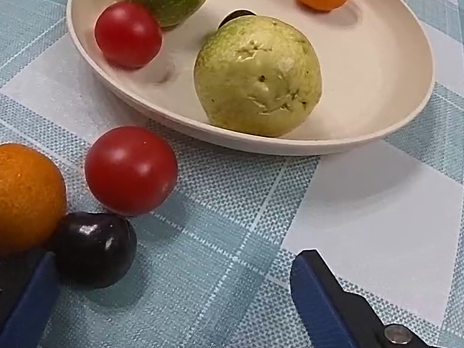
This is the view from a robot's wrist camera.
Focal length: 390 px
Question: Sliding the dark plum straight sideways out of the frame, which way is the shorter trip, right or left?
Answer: left

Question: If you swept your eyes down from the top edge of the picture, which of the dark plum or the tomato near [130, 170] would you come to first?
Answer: the tomato

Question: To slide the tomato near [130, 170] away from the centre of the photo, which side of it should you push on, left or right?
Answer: right

